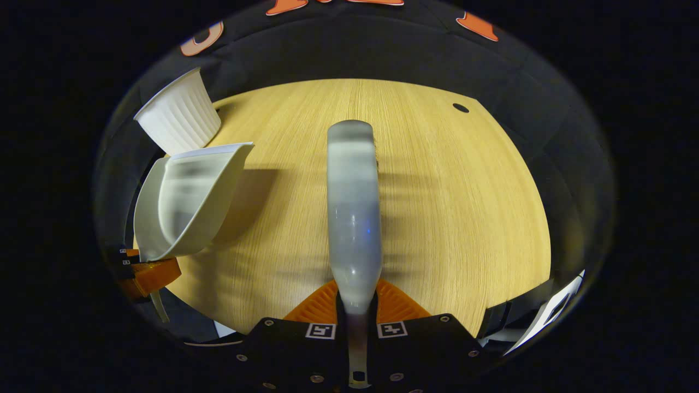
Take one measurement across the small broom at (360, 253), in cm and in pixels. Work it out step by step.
True size ≈ 3.2 cm
Edges: (330, 255), (381, 253)
Size in pixels = √((381 - 330)² + (255 - 253)²) = 51 px
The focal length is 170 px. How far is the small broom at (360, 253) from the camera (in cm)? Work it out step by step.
Depth = focal length × true size / size in pixels = 170 × 3.2 / 51 = 10.7 cm
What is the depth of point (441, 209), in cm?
18.8
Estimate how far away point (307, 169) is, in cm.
21.5
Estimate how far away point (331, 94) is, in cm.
32.3
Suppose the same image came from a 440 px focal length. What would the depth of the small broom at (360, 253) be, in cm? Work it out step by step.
Depth = focal length × true size / size in pixels = 440 × 3.2 / 51 = 27.6 cm
